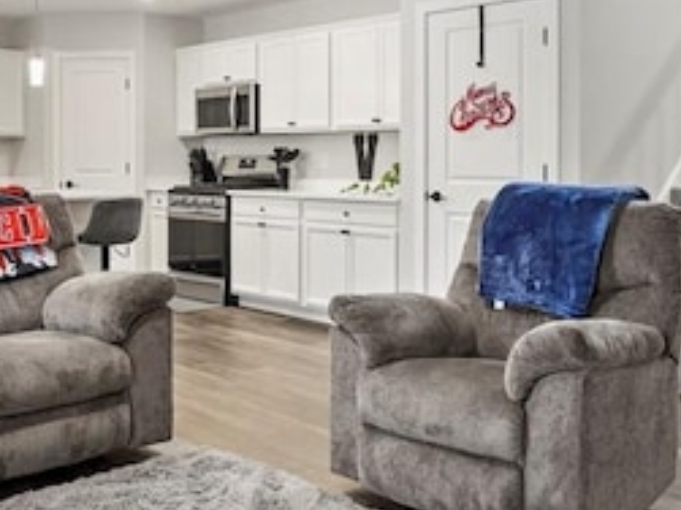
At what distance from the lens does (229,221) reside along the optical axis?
699cm

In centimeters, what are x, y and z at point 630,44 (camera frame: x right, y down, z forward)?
(159, -117, 519)

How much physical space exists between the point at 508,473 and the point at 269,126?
481cm

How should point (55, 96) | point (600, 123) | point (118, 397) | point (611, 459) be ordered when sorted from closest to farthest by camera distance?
point (611, 459) → point (118, 397) → point (600, 123) → point (55, 96)

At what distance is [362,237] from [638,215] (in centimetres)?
307

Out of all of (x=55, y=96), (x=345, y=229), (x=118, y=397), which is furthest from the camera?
(x=55, y=96)

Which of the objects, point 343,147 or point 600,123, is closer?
point 600,123

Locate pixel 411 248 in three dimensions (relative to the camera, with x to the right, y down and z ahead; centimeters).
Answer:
(41, -5, 561)

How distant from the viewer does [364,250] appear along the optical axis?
6.04 m

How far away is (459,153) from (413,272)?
777 millimetres

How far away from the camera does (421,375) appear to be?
9.35 feet

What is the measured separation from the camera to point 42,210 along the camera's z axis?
12.2 ft

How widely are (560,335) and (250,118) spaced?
495cm

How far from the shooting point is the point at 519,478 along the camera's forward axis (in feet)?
8.64

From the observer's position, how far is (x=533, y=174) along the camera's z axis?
197 inches

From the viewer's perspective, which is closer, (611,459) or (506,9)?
(611,459)

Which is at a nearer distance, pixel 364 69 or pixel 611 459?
pixel 611 459

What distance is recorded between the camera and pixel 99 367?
3141 millimetres

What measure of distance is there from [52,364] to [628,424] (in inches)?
70.4

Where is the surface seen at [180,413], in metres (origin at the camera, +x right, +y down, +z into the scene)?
(-0.70, 0.68, 3.99)

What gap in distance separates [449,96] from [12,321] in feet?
9.62

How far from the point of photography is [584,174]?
488 centimetres

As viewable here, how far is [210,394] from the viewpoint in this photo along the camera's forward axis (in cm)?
433
